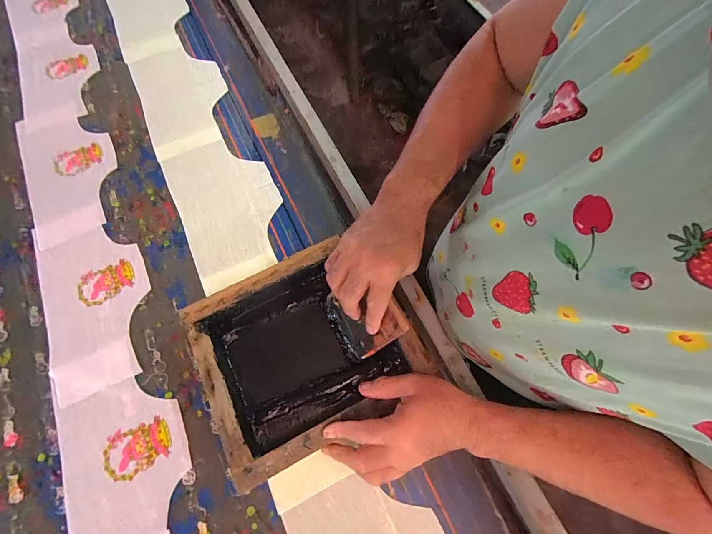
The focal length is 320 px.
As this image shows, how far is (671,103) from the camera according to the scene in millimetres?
188

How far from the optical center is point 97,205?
1.793ft

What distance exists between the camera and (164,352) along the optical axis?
0.464 meters

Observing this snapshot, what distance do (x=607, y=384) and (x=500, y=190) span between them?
0.194 metres

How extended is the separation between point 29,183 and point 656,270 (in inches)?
33.49

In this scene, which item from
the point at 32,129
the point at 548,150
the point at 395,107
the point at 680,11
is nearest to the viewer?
the point at 680,11

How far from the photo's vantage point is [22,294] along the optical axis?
495 mm

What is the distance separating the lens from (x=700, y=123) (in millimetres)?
178

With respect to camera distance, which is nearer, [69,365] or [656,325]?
[656,325]

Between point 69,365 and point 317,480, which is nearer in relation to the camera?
point 317,480

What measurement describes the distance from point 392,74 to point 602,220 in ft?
5.991

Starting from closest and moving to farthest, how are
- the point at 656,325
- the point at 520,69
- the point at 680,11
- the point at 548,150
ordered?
the point at 680,11
the point at 656,325
the point at 548,150
the point at 520,69

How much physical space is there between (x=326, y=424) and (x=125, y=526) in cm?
27.0

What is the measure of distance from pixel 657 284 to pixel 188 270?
542 millimetres

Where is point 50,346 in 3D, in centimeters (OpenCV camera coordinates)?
(-44.1, 11.5, 46.8)

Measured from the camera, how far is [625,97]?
0.208 meters

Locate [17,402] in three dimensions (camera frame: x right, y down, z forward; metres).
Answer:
(-0.462, 0.185, 0.443)

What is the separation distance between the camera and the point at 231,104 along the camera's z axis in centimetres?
63.8

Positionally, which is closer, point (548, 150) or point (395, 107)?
point (548, 150)

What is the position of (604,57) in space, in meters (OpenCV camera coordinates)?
(0.168, -0.141, 0.219)

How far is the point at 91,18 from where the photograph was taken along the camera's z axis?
0.740 meters

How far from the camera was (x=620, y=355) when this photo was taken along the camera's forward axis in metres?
0.248

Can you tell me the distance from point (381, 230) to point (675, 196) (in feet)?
0.795
